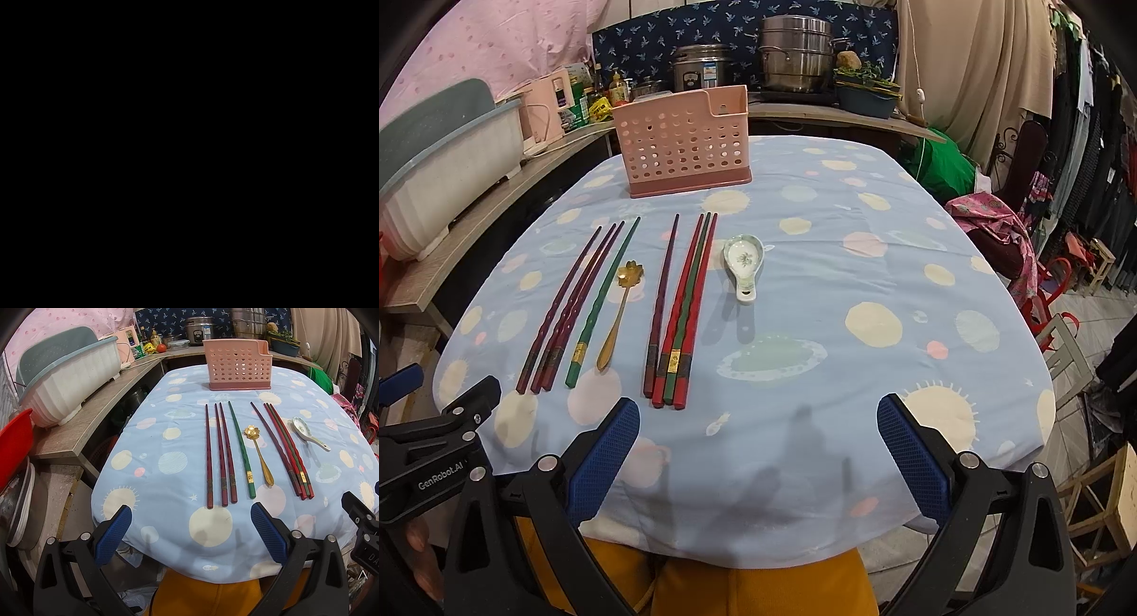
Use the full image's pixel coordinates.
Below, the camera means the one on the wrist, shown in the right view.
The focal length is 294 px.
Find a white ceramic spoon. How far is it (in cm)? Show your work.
Position in the image: (745, 264)
Opposite edges: (727, 272), (761, 267)
Size in the image = √((761 - 727)² + (272 - 267)²) = 34 px
Physical size ≈ 3.0 cm
Distance = focal length × physical size / size in the image = 294 × 3.0 / 34 = 25.9 cm
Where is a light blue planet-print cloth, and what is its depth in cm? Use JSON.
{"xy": [853, 265], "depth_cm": 26.4}
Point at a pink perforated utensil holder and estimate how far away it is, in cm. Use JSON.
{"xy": [686, 144], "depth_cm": 33.5}
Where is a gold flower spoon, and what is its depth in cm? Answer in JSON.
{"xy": [617, 316], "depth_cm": 23.1}
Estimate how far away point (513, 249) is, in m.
0.327
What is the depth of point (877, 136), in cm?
81.4
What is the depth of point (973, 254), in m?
0.285
